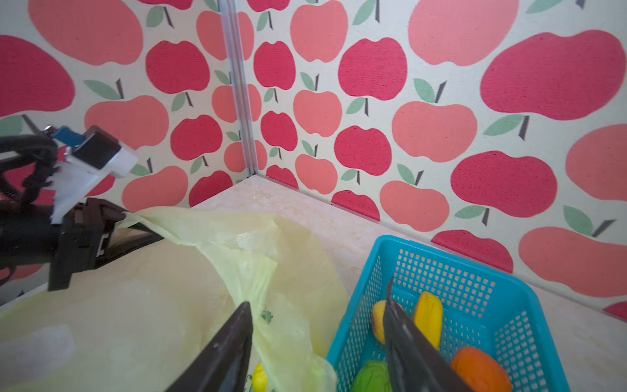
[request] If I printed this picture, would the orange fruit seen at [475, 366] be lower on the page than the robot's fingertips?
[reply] yes
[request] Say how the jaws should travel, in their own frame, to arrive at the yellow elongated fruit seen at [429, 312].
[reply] 206 mm right, 276 mm down, 191 mm forward
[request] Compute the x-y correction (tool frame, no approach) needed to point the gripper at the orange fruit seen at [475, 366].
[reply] 223 mm right, 259 mm down
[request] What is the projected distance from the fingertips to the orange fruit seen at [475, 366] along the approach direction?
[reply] 103 mm
